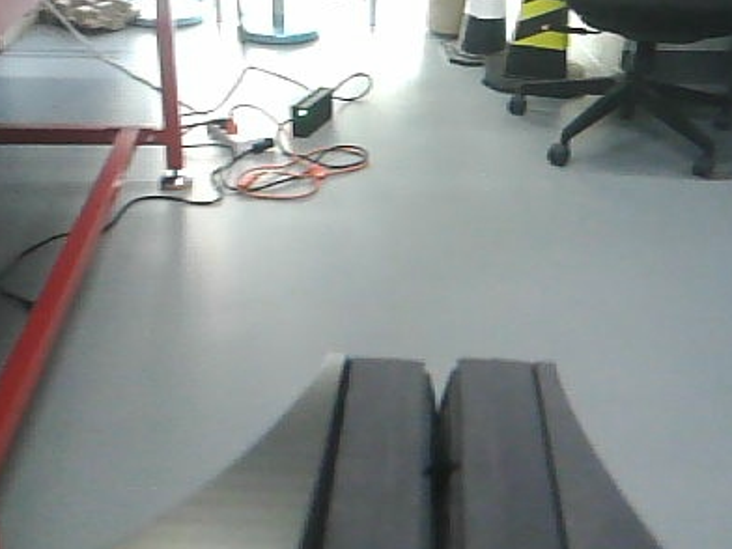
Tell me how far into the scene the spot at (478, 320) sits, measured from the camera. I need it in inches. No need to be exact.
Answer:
Close to 64 in.
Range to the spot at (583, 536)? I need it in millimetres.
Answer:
It's roughly 90 mm from the lens.
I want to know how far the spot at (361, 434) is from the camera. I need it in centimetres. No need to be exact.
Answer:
Looks like 11 cm.
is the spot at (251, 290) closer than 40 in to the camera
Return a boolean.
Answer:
false
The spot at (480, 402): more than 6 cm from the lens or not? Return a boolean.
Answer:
true
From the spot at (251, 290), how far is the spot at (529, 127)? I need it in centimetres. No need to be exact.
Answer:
~108 cm
